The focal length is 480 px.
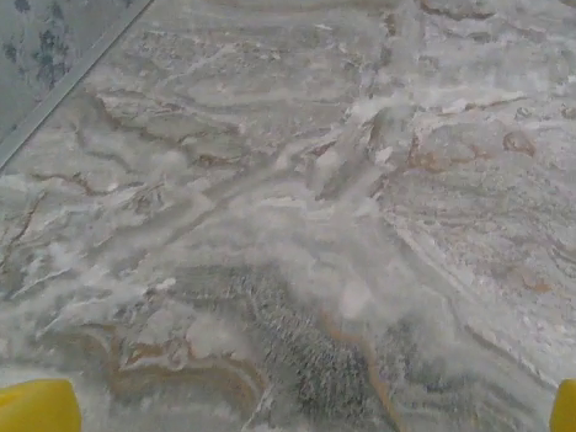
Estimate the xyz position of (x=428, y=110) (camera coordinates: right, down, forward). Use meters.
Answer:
(0.069, -0.051, 0.233)

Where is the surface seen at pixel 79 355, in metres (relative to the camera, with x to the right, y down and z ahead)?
(-0.074, 0.049, 0.171)

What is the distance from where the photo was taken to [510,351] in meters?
0.16

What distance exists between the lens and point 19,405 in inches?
3.12

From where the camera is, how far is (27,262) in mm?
198

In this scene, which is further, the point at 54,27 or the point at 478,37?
the point at 54,27

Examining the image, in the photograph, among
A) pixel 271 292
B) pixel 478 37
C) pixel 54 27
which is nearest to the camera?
pixel 271 292

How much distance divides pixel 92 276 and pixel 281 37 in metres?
0.17

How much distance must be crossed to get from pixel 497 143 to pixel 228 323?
5.62 inches

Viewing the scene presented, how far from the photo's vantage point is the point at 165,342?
0.560 ft

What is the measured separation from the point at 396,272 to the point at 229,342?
6.6cm

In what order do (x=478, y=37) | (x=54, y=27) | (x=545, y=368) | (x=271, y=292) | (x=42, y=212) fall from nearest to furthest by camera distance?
(x=545, y=368) → (x=271, y=292) → (x=42, y=212) → (x=478, y=37) → (x=54, y=27)

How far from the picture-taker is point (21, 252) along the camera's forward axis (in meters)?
0.20

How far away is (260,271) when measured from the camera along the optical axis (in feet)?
0.61

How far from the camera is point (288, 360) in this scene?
16.3 cm

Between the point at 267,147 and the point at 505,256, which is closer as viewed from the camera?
the point at 505,256

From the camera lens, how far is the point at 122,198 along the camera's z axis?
0.21 m

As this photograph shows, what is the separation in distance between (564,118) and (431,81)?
6.5 centimetres

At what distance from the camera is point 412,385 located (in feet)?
0.50

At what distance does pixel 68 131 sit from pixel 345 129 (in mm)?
141

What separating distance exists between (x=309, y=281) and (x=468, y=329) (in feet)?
0.19

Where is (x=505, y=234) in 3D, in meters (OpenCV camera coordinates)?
(0.085, 0.007, 0.185)

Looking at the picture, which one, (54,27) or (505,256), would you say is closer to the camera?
(505,256)
